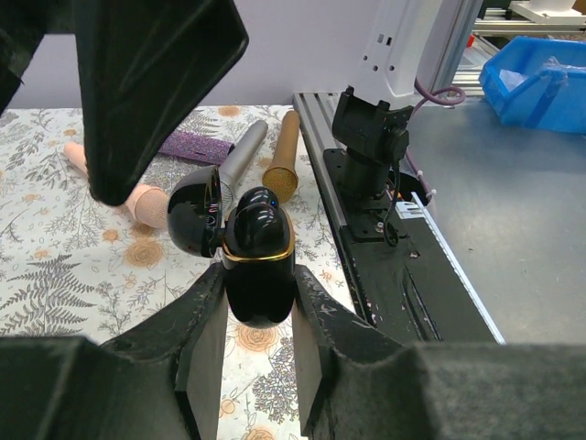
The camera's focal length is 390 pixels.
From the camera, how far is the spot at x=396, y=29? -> 40.9 centimeters
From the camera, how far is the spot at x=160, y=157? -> 60.5 centimeters
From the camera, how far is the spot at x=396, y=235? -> 50.8 centimeters
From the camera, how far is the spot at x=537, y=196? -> 60.6 centimeters
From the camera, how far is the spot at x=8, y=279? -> 41.4 centimeters
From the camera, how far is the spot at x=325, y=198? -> 57.9 centimeters
